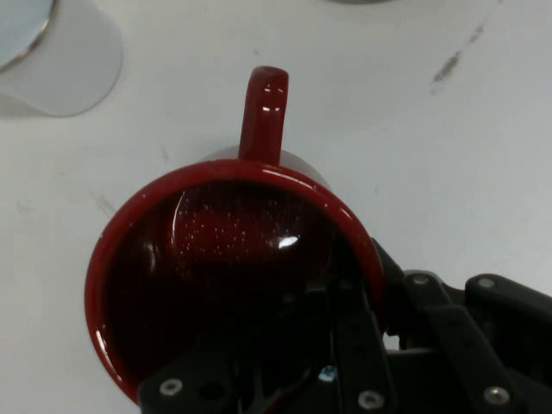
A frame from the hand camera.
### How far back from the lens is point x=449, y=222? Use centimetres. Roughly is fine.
about 28 cm

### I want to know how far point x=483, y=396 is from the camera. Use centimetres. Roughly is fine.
about 9 cm

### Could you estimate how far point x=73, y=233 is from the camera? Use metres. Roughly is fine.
about 0.33 m

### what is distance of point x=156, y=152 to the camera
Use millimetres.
about 326 mm

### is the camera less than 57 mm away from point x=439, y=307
no

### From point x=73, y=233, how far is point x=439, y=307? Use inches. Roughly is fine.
about 10 in

